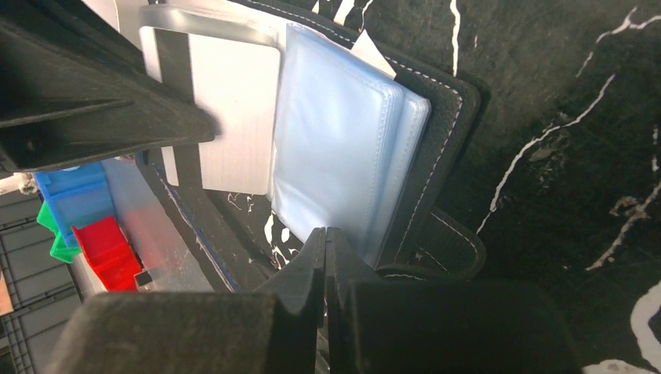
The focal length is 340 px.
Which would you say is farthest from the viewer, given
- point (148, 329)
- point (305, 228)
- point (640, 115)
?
point (305, 228)

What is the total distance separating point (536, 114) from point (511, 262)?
0.045m

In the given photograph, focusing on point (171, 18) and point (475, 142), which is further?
point (171, 18)

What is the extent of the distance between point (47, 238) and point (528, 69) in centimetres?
290.5

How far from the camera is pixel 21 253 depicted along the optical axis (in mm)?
2112

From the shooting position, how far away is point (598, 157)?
7.7 cm

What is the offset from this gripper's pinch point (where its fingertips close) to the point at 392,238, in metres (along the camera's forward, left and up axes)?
(-0.020, -0.025, 0.001)

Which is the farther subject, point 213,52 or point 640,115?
point 213,52

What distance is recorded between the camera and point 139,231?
631 millimetres

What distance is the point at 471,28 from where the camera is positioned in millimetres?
89

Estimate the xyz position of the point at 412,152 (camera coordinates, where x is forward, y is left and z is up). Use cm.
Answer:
(10.4, -2.5, 1.2)

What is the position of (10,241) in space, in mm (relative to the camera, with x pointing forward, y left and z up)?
(2129, 2041, -327)

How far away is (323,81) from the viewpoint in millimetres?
121

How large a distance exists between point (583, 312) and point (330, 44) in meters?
0.112

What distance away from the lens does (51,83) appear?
5.10 inches

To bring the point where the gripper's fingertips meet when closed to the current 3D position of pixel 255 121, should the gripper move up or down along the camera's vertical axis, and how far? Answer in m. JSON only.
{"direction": "up", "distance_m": 0.051}

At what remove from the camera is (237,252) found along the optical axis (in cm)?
28.4

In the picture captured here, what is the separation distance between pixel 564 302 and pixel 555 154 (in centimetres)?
4.3

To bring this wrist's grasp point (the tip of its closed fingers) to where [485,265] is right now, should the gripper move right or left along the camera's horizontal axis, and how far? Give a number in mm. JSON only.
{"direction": "right", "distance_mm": 52}

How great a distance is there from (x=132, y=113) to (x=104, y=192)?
735 mm

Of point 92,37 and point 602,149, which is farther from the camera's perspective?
point 92,37

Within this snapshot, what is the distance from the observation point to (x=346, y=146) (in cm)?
12.4

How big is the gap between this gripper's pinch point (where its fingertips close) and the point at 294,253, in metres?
0.060

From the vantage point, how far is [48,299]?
201.2 cm

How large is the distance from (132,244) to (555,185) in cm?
87.1

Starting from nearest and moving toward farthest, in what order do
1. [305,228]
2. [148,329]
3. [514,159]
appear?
[148,329] < [514,159] < [305,228]

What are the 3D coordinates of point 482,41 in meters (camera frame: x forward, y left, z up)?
(0.088, -0.039, 0.039)
